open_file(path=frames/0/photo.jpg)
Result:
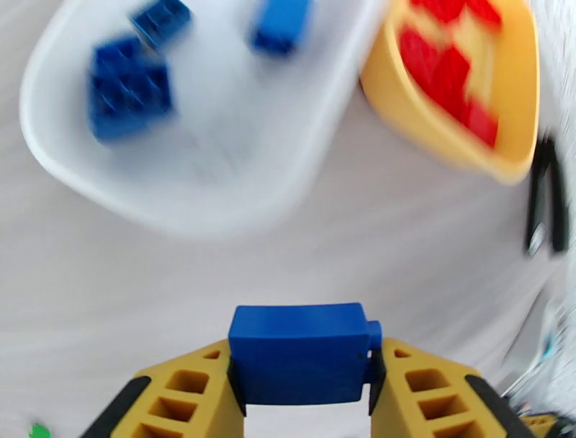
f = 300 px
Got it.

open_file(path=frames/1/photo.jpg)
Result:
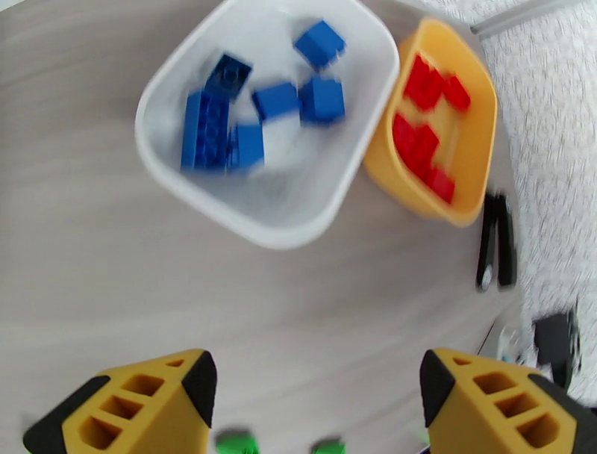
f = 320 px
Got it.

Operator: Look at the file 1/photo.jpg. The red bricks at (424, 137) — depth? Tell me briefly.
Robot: The red bricks at (424, 137) has a depth from the camera of 33.5 cm.
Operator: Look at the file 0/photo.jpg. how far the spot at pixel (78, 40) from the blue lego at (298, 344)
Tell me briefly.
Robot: Between the spot at pixel (78, 40) and the blue lego at (298, 344), the distance is 23.8 cm.
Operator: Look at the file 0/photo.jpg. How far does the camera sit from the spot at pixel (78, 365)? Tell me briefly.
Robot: In camera coordinates, the spot at pixel (78, 365) has a depth of 16.0 cm.
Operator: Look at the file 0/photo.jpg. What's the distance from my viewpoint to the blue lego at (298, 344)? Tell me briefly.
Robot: In camera coordinates, the blue lego at (298, 344) has a depth of 7.2 cm.
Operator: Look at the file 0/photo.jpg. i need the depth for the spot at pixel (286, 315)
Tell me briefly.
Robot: The distance between the lens and the spot at pixel (286, 315) is 8.1 cm.
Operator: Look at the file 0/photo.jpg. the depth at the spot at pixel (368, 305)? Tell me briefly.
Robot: Relative to the camera, the spot at pixel (368, 305) sits at a depth of 22.4 cm.
